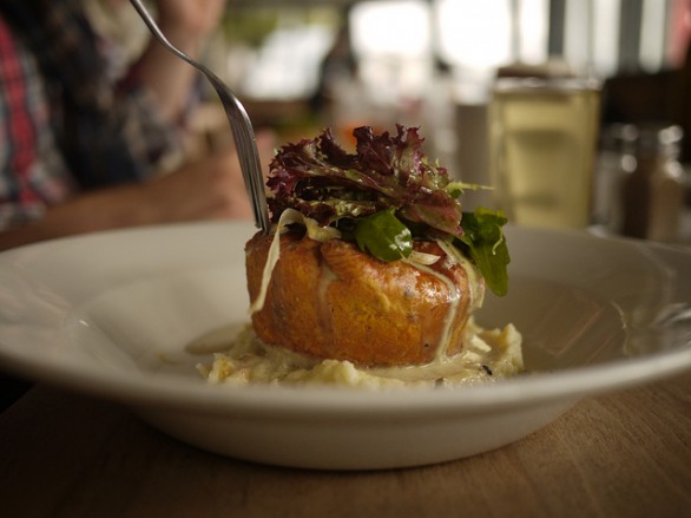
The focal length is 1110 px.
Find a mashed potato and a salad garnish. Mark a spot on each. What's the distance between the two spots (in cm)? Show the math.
Mashed potato: pixel (307, 369), depth: about 48.4 cm
Salad garnish: pixel (385, 198), depth: about 47.9 cm
Offset in the image plane: about 8.2 cm
Depth offset = 48.4 - 47.9 = 0.5 cm
Total distance = sqrt(offset in the image plane^2 + depth offset^2) = sqrt(8.2^2 + 0.5^2) = 8.2 cm
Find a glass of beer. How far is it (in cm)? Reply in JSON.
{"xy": [544, 149], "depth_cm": 77.7}
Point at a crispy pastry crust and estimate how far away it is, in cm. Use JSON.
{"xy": [354, 302], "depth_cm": 47.3}
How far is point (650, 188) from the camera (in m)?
0.75
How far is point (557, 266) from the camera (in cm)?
57.2
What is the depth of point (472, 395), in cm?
36.8
